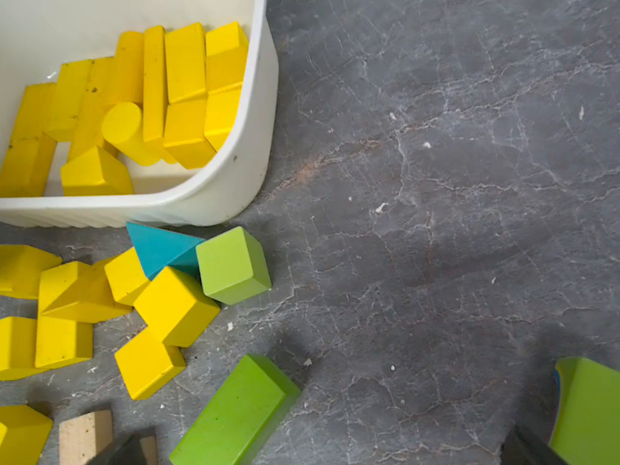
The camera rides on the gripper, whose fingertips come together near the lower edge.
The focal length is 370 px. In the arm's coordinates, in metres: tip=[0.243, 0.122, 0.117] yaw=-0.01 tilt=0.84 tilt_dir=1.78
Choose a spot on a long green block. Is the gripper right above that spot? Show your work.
Long green block: pixel (234, 428)
Going straight down, the gripper lands at: (367, 428)
Error right in the image ≈ -0.062 m
Error up in the image ≈ 0.000 m
Image right, in the arm's axes = (cos(yaw), sin(yaw)) = (cos(-0.01), sin(-0.01)) = (1.000, -0.010)
Image up, in the arm's axes = (-sin(yaw), cos(yaw)) = (0.010, 1.000)
Move = error right × image right + error up × image up = -0.062 × (1.000, -0.010) + 0.000 × (0.010, 1.000) = (-0.062, 0.001) m
Target = tip + move = (0.243, 0.122) + (-0.062, 0.001) = (0.181, 0.123) m
Distance to move = √((-0.062)² + 0.001²) = 0.062 m
Lined up (within 0.02 m)? 0.062 ≥ 0.02, so no
